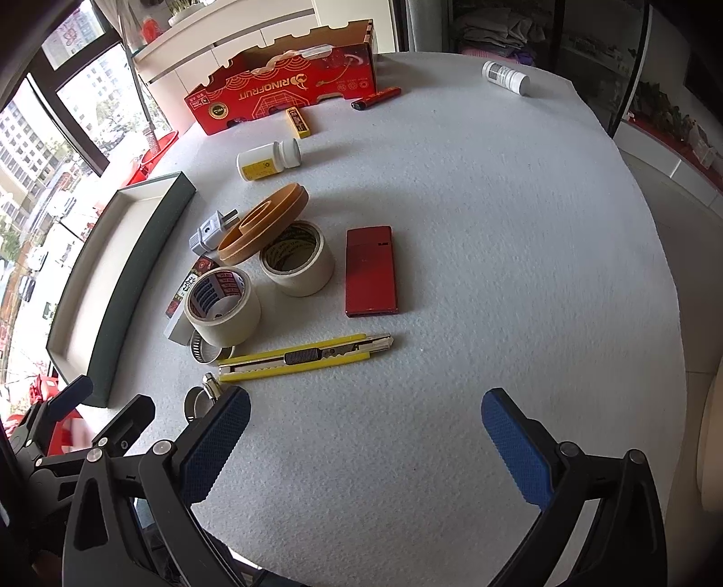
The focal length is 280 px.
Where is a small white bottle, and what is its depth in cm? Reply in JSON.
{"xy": [267, 160], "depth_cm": 23.5}
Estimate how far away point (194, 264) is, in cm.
22.0
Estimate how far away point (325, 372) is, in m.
0.18
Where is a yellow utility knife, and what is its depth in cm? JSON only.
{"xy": [357, 347], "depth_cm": 17.7}
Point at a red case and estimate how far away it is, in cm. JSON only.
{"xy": [370, 253], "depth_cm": 19.4}
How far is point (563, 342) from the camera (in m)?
0.16
